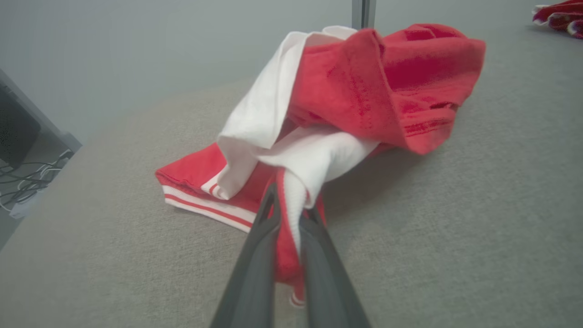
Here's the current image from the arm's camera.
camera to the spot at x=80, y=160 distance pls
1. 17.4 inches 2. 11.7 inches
2
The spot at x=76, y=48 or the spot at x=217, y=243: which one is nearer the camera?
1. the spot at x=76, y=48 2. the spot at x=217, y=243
2
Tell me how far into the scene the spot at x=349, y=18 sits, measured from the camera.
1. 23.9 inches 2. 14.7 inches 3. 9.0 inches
1
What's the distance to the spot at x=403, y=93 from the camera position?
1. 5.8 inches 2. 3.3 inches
1
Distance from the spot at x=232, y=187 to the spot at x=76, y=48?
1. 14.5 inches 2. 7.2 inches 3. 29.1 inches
3
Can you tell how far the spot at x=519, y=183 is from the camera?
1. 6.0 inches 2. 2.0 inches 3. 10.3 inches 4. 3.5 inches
1
